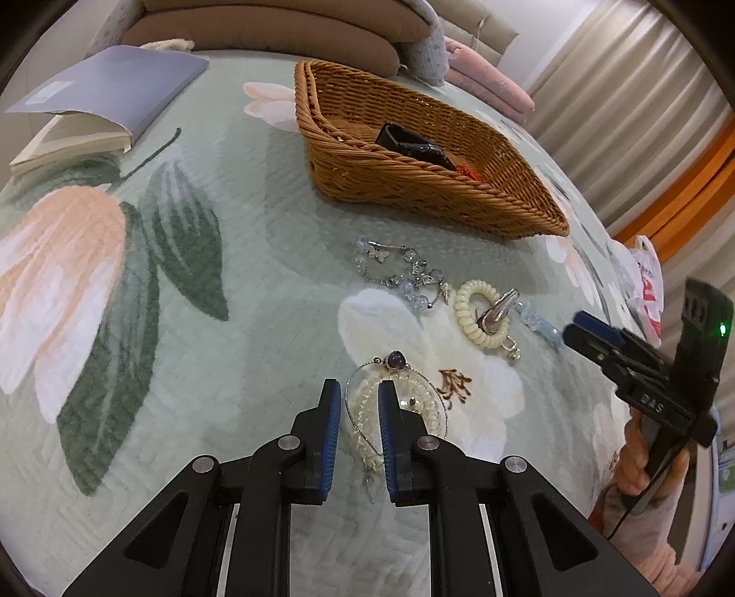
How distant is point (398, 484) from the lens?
6.5 cm

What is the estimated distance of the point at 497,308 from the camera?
0.656 ft

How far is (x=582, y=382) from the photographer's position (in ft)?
0.758

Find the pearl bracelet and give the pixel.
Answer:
(404, 404)

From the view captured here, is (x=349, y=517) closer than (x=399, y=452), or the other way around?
(x=399, y=452)

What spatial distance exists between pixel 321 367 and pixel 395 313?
0.057 m

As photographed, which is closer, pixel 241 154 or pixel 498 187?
pixel 241 154

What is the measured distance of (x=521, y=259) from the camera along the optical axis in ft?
0.899

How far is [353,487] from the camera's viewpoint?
11.4 centimetres

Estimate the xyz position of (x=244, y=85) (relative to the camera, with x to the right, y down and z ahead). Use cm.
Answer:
(-14.7, -28.8, 24.6)

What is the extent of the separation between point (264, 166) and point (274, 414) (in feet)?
0.575

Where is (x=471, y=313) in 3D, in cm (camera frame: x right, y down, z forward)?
(8.1, -0.1, 19.9)

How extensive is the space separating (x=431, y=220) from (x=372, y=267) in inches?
3.51

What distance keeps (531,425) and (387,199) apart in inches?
7.93

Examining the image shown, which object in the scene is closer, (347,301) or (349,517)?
(349,517)

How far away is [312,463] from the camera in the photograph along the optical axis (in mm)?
70

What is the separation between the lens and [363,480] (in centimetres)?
11.8

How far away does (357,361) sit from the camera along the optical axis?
0.145 metres
